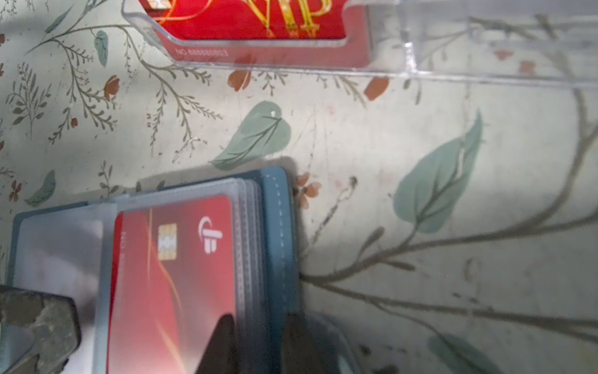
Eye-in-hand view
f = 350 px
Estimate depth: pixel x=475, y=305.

0.093 metres

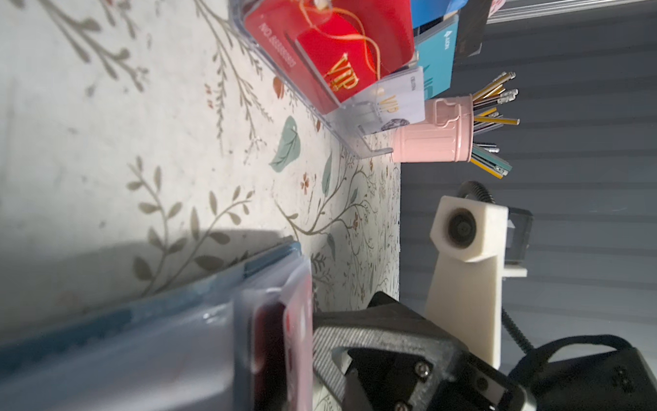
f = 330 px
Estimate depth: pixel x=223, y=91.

0.102 metres

